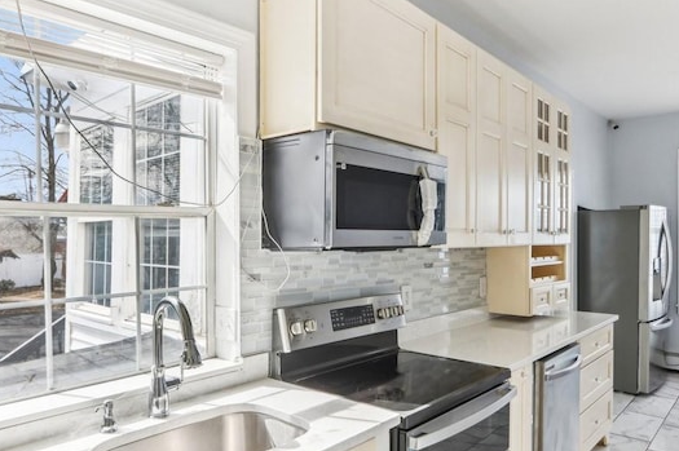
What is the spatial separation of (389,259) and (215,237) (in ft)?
2.90

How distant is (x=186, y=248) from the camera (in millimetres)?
1819

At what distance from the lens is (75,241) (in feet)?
5.07

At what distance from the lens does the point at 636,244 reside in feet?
13.9

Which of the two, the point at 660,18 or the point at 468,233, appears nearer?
the point at 468,233

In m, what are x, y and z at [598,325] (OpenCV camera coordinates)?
(1.52, 0.58, 2.85)

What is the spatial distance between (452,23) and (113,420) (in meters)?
2.55

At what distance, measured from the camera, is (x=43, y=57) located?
54.3 inches

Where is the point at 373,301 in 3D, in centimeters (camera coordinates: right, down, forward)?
(15, 33, 217)

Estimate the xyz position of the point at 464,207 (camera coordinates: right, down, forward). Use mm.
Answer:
(576, -82, 2276)

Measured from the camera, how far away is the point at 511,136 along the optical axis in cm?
262

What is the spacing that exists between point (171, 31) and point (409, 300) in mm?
1564

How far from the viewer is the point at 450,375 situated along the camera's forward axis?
185 cm

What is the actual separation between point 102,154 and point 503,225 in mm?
1852

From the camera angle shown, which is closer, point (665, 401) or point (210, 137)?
point (210, 137)

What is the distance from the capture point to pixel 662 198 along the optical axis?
5.00 metres

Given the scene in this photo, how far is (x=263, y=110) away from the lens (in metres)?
1.81

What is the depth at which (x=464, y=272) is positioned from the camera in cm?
292

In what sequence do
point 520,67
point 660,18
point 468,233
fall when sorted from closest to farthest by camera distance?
point 468,233 → point 660,18 → point 520,67

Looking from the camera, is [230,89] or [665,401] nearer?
[230,89]

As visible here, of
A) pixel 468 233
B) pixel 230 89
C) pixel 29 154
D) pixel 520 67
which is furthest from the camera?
pixel 520 67

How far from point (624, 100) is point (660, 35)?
61.4 inches

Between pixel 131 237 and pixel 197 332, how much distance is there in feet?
1.36
